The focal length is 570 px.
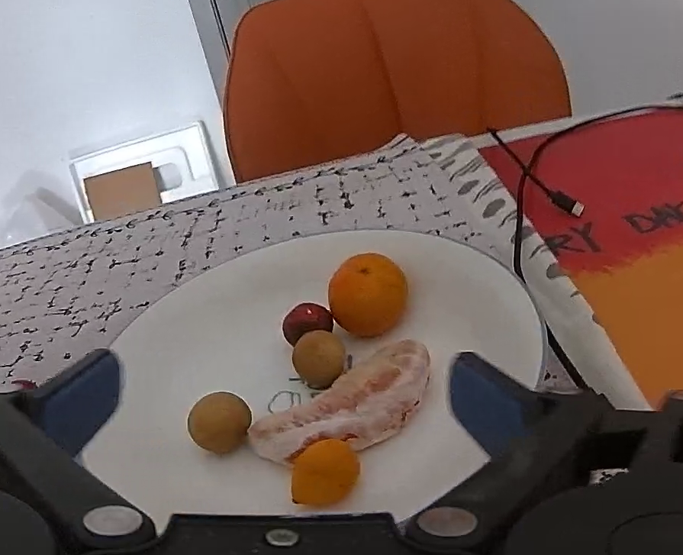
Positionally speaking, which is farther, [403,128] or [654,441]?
[403,128]

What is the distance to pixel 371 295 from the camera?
27.7 cm

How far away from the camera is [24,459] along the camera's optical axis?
0.07 metres

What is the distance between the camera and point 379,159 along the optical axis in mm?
514

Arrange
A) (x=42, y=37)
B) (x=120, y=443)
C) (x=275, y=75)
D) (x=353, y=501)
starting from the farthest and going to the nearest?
(x=42, y=37) → (x=275, y=75) → (x=120, y=443) → (x=353, y=501)

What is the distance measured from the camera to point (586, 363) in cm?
23.7

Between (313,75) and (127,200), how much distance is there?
1.18m

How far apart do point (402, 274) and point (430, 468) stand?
111mm

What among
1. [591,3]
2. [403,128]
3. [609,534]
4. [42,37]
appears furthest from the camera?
[42,37]

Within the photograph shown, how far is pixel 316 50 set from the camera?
72.9 cm

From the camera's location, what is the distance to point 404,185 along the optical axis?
44.3 cm

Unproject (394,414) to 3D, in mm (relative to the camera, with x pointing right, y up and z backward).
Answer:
(22, -56, -228)

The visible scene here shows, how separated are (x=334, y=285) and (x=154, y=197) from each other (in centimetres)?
156.4

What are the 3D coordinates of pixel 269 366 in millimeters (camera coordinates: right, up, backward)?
(-37, -46, -290)

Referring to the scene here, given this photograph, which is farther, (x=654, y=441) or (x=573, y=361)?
(x=573, y=361)

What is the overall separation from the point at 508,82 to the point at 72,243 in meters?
0.59

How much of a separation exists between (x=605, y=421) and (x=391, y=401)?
0.487 feet

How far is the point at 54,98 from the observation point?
1586mm

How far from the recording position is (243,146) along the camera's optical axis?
2.248 ft

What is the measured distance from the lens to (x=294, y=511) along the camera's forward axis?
20.9 cm

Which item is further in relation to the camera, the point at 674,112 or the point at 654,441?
the point at 674,112

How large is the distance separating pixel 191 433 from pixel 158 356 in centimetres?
6.2

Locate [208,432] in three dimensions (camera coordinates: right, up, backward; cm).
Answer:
(-5.5, -6.7, -23.3)
